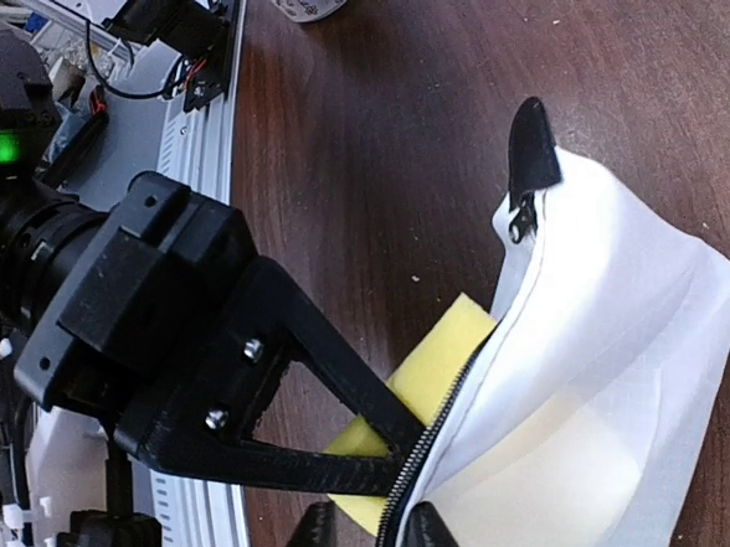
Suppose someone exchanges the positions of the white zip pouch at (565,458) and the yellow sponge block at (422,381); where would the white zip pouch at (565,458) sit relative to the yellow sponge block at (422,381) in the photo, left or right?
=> left
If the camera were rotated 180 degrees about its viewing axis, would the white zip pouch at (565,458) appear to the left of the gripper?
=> yes
